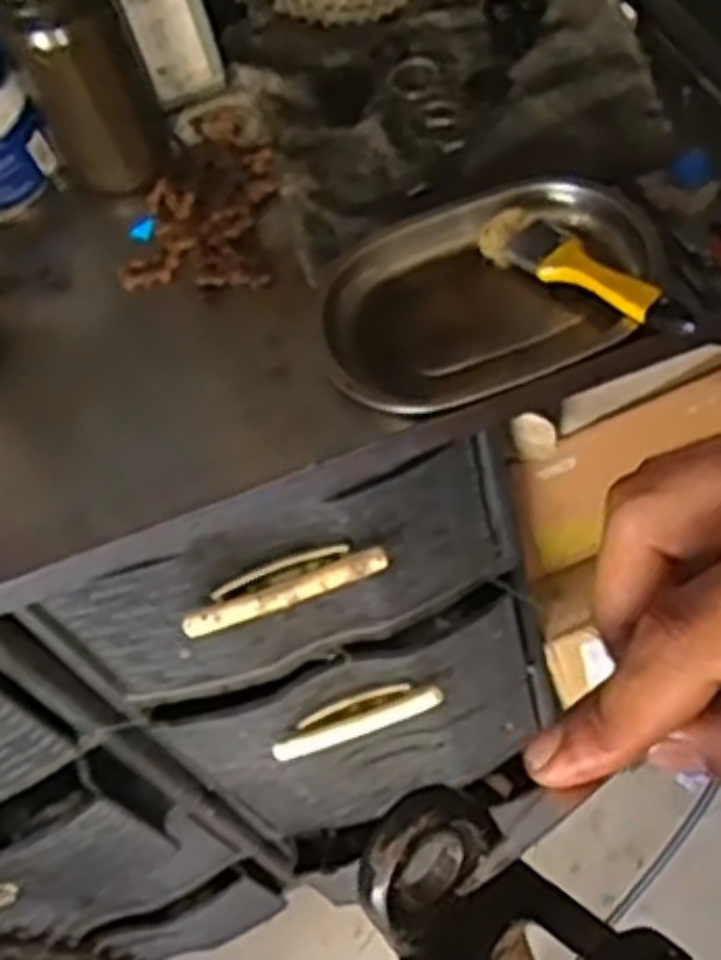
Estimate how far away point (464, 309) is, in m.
0.727
